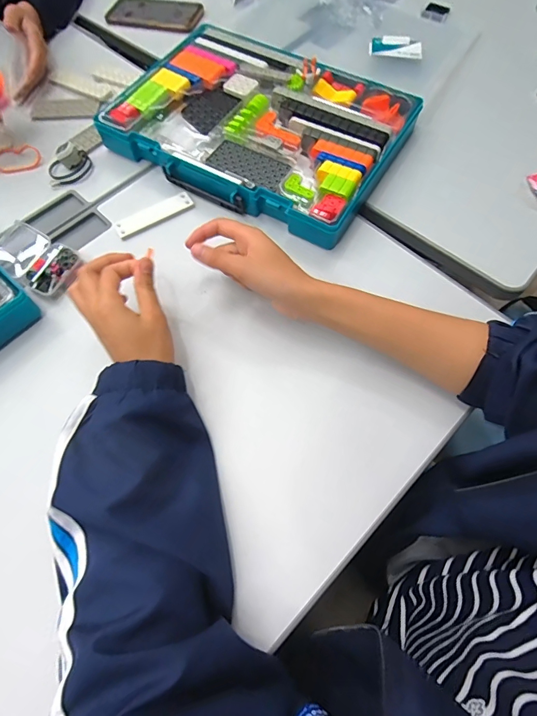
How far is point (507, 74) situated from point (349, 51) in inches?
10.77

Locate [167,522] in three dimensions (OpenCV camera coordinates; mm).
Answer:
(-78, 127, 303)

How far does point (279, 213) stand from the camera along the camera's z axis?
0.465m

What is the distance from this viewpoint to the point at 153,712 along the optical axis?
23.0 cm

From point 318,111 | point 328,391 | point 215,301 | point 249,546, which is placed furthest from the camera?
point 318,111

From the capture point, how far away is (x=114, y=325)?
0.344 meters

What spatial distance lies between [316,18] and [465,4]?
0.250 meters

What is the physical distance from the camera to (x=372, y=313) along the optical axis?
367 mm

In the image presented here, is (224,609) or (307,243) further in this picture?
(307,243)

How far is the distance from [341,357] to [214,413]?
14.3 cm

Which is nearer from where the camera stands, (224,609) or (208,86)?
(224,609)

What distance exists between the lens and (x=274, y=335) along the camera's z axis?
0.418m

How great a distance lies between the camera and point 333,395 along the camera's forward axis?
39.5 centimetres

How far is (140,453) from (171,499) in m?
0.045

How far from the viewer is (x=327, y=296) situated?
369 mm

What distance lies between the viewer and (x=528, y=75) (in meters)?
0.639

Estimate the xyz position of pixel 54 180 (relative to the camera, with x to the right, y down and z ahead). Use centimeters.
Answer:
(-28.5, -23.7, 52.4)

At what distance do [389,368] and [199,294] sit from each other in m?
0.224

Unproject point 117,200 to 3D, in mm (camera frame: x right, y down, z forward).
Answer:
(-196, -205, 510)

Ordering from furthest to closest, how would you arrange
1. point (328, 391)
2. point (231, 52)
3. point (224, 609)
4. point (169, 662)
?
point (231, 52)
point (328, 391)
point (224, 609)
point (169, 662)

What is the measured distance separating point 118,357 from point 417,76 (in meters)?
0.621

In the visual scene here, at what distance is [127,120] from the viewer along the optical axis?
527 mm

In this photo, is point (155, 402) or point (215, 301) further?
point (215, 301)
